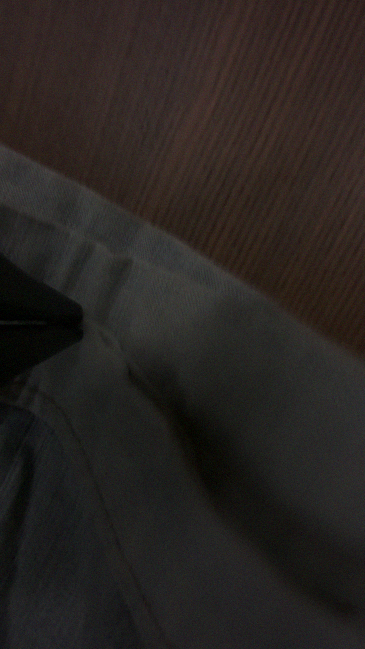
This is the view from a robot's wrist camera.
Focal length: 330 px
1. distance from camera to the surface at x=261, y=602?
99 millimeters.
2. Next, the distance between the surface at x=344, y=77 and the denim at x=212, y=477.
124 millimeters.
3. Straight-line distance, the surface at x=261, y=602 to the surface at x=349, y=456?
53 millimeters.
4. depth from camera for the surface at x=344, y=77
90 millimeters.
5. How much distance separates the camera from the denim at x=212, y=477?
107 millimeters.
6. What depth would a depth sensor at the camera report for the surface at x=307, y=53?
93 millimeters.
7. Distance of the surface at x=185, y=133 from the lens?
108 millimeters.
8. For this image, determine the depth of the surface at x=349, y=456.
92 millimeters.
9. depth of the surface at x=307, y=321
96 millimeters.
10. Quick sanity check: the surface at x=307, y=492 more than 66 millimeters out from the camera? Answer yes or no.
Yes.
